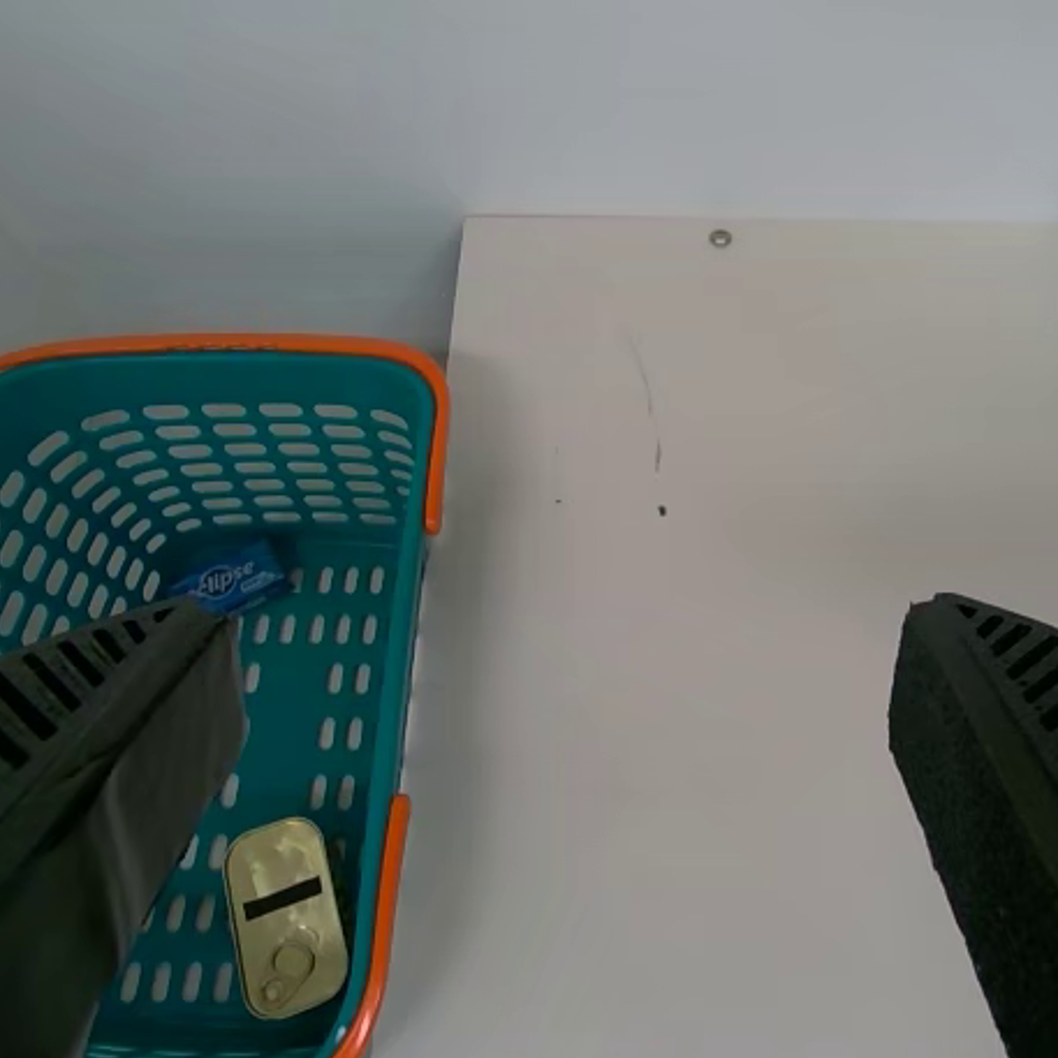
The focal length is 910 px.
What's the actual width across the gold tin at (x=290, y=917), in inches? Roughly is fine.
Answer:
roughly 2 in
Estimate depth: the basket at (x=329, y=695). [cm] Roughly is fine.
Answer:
roughly 59 cm
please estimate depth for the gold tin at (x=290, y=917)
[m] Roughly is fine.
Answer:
roughly 0.49 m
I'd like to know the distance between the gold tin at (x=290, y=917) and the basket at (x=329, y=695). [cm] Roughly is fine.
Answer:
roughly 15 cm
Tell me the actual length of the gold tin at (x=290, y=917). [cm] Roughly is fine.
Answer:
roughly 10 cm
